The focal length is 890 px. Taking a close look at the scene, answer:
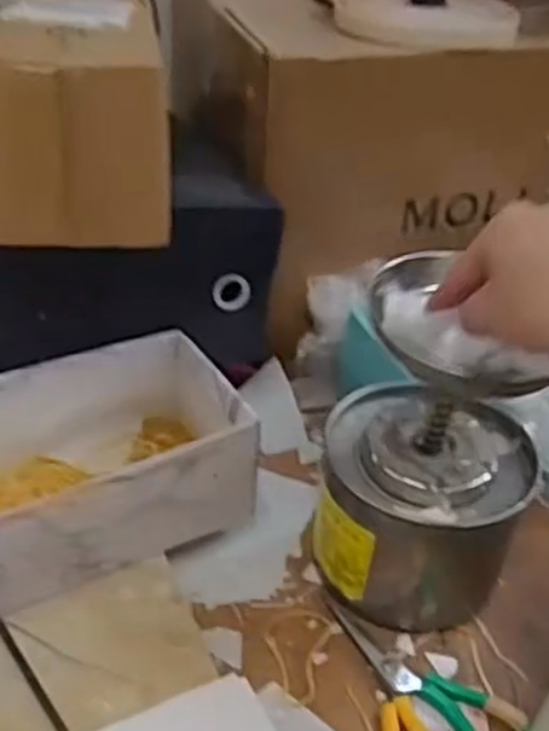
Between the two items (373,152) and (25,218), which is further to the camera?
(373,152)

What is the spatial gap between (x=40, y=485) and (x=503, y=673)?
34.2 cm

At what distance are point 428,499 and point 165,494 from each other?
169mm

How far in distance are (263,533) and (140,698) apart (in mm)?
176

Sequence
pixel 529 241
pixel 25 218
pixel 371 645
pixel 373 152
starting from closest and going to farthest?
1. pixel 529 241
2. pixel 25 218
3. pixel 371 645
4. pixel 373 152

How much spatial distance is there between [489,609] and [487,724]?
0.304 feet

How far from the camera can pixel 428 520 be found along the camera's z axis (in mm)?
537

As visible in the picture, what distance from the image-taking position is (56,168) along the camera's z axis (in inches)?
19.42

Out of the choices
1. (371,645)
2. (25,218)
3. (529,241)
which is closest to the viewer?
(529,241)

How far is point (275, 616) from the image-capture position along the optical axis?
59.1 cm

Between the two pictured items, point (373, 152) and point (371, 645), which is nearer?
point (371, 645)

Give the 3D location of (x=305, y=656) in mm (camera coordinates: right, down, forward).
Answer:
(20, 191, 562)

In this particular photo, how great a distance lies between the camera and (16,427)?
2.043ft

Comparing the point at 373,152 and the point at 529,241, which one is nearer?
the point at 529,241

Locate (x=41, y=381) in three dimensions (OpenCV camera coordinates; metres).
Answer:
(-0.162, 0.013, 0.619)

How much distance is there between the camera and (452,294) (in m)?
0.49

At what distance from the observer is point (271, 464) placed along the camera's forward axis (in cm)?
72.2

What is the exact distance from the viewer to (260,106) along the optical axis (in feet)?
2.25

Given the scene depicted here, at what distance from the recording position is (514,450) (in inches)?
23.34

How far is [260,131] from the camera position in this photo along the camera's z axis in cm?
69.9

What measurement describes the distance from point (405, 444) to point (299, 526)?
0.13 m

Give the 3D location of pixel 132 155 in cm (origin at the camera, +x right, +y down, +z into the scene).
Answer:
(-7.8, -11.4, 50.4)

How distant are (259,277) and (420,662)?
304 mm
